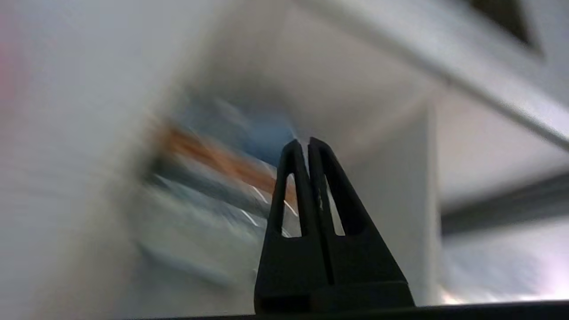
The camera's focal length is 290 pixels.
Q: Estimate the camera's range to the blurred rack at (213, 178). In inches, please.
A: 20.5 in
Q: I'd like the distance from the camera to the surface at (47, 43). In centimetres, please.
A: 22.4 cm
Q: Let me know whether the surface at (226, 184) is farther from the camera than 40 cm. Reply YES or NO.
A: YES
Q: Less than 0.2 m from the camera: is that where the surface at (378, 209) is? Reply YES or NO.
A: NO
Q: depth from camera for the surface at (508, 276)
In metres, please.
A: 0.829 m
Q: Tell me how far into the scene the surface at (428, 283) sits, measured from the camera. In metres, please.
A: 0.328 m
